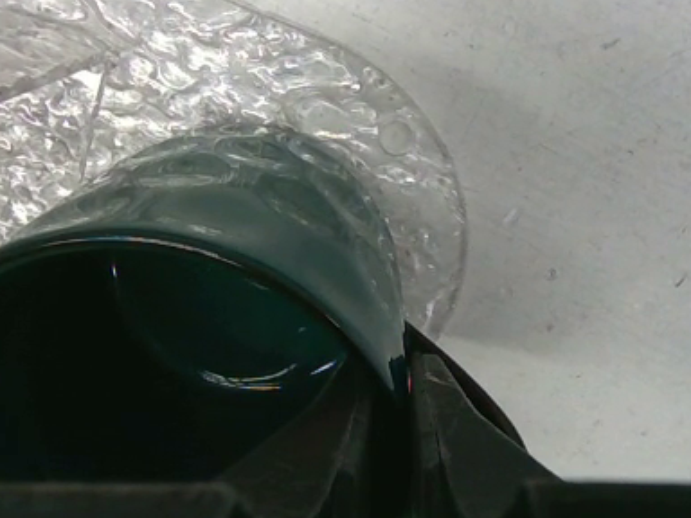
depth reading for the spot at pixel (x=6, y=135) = 7.7 in
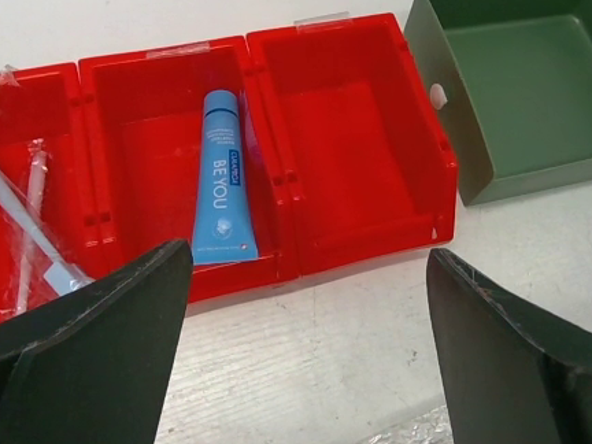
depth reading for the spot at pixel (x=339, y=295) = 16.2 in
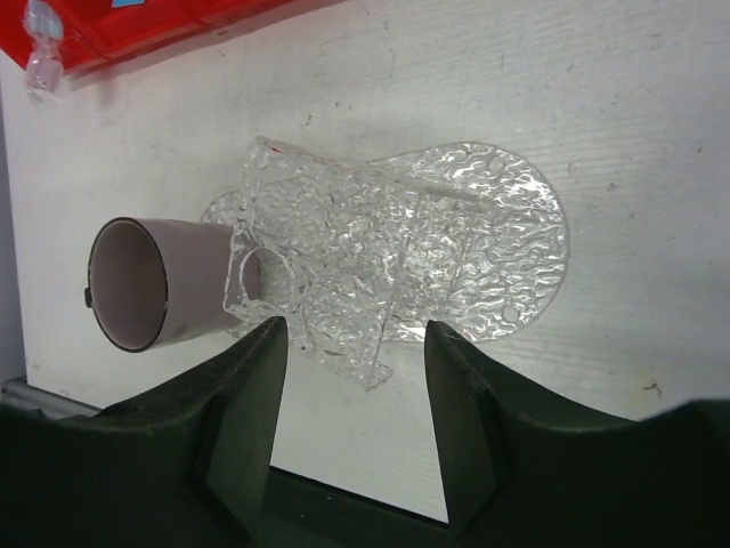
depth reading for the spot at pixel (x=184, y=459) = 2.4 in
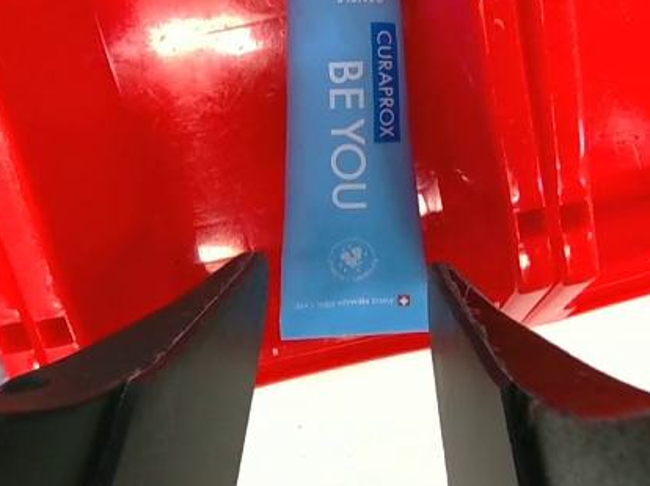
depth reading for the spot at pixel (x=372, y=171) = 6.5 in
